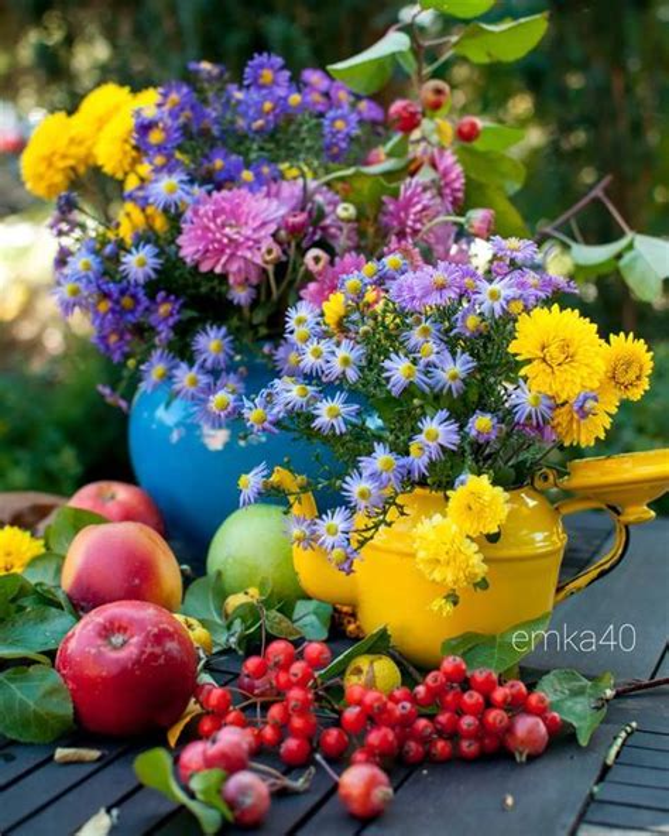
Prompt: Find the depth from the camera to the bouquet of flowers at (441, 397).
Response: 35.9 inches

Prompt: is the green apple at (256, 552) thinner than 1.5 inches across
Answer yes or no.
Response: No

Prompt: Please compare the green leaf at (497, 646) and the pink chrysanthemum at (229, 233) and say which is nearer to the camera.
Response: The green leaf

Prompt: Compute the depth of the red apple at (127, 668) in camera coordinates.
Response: 34.5 inches

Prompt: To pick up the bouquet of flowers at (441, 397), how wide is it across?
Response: 8.2 inches

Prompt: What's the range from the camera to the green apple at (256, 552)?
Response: 41.4 inches

